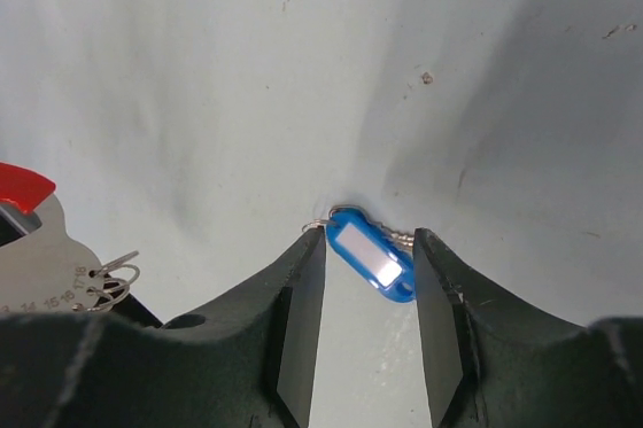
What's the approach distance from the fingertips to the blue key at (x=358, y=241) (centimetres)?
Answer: 2.1
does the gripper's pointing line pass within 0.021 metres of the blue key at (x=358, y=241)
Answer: Nope.
